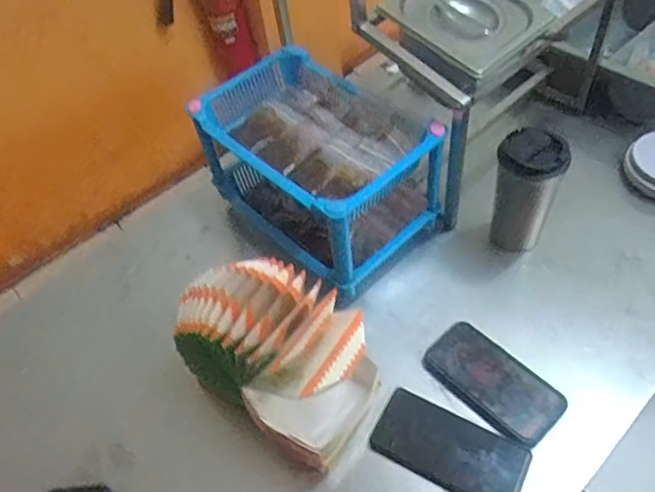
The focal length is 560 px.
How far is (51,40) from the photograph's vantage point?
56.17 inches

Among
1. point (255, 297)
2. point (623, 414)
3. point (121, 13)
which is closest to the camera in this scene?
point (255, 297)

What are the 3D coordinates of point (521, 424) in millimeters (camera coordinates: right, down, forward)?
(218, 201, 628)

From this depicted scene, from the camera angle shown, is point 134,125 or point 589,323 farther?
point 134,125

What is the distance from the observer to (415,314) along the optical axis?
748 mm

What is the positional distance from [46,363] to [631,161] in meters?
0.876

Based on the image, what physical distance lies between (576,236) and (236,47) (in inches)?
44.47

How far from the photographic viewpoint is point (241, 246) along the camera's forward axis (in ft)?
2.715

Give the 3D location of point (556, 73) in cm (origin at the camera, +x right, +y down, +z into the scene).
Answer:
(36.4, -27.3, 88.4)

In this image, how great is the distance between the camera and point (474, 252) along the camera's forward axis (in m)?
0.810

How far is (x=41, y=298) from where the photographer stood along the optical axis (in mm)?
813

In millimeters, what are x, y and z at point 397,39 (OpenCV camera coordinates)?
(83, -247, 668)

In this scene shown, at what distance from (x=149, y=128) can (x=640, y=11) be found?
1.297 m

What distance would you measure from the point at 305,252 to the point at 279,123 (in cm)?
17.9

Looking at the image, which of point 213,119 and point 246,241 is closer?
point 213,119

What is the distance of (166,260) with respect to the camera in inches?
32.92

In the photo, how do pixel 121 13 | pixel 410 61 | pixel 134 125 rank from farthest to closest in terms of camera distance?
1. pixel 134 125
2. pixel 121 13
3. pixel 410 61

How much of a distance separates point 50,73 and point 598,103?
1.318 meters

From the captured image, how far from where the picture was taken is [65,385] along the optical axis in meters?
0.766

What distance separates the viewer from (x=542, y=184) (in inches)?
27.03

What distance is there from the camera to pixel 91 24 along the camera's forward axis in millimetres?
1424

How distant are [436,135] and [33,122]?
4.303 feet
